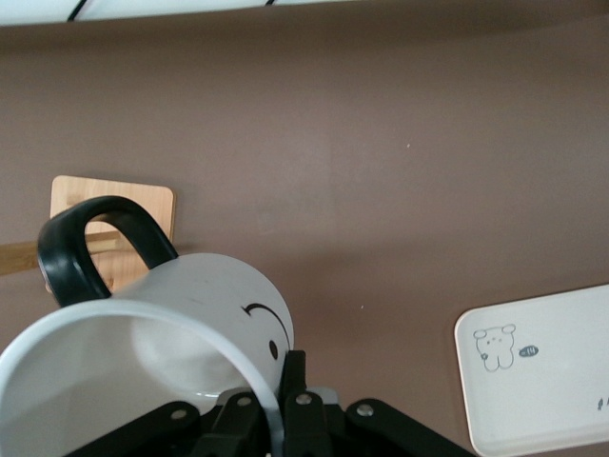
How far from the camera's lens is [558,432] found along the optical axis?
0.519 m

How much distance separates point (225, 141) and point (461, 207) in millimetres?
333

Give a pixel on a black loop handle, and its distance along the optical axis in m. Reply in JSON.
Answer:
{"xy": [68, 257], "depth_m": 0.110}

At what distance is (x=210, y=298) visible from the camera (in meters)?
0.130

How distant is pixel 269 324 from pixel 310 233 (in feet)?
1.155

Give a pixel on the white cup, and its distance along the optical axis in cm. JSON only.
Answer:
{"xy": [189, 324], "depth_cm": 11.0}

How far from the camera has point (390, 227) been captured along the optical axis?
50.2cm

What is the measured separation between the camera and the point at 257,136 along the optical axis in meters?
0.492

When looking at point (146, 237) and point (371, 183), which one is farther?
point (371, 183)

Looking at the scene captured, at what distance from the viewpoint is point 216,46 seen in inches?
19.13

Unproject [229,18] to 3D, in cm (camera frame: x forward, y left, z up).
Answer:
(48.5, 10.3, 28.4)

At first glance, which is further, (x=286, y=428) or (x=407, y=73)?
(x=407, y=73)

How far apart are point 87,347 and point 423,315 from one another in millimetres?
442

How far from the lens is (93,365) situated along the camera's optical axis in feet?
0.519

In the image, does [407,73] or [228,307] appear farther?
[407,73]

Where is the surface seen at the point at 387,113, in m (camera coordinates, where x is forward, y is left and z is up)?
(0.494, -0.108, 0.159)

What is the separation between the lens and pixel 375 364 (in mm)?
511

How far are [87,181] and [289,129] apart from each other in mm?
276

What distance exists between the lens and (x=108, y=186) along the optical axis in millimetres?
485
